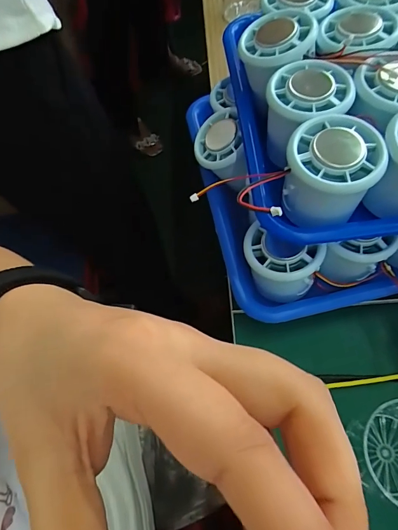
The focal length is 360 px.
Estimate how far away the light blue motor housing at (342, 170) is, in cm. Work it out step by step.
Edge pixels: (335, 114), (335, 224)
Physical span ~ 7.1 cm
Span in pixels = 224 - 114 = 110 px
Depth = focal length * physical span / span in pixels = 360 * 7.1 / 110 = 23.2 cm
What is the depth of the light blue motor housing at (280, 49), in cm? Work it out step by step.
Edge pixels: (315, 18), (252, 91)
Physical span ~ 7.5 cm
Span in pixels = sqrt((315 - 252)**2 + (91 - 18)**2) = 96 px
Depth = focal length * physical span / span in pixels = 360 * 7.5 / 96 = 28.1 cm
